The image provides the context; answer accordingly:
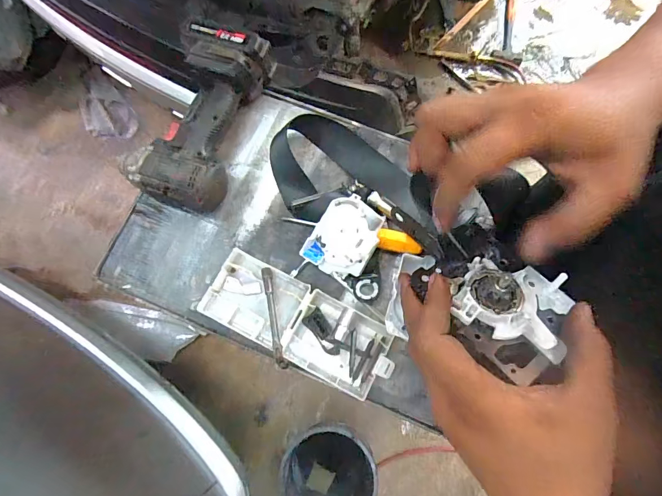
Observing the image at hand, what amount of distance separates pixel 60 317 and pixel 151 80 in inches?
27.57

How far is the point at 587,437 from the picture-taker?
0.670ft

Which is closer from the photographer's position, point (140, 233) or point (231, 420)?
point (140, 233)

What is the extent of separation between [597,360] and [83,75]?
188.3 centimetres

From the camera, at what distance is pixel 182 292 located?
0.490 meters

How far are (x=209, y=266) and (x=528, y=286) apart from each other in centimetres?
37.0

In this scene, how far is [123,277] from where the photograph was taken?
1.643 ft

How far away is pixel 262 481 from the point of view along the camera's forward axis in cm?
125.0

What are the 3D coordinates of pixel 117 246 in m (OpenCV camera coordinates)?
(-0.275, -0.003, 0.507)

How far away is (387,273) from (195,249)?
9.76 inches

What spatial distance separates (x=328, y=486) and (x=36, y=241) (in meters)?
1.405

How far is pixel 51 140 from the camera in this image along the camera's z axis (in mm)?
1603

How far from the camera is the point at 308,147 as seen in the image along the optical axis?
523 mm

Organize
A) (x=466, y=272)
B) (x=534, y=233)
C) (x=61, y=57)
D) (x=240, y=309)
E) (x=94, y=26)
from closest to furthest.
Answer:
(x=534, y=233) < (x=466, y=272) < (x=240, y=309) < (x=94, y=26) < (x=61, y=57)

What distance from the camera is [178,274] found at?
19.37 inches

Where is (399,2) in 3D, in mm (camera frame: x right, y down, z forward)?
(195, -696, 1057)

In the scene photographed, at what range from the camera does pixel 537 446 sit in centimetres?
20.5

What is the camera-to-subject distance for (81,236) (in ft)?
4.955

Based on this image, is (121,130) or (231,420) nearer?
(231,420)

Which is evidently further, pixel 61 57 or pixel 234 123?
pixel 61 57

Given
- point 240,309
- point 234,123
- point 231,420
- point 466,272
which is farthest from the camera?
point 231,420

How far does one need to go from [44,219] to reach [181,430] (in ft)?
3.736

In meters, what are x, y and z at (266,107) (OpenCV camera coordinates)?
(-0.089, -0.196, 0.532)
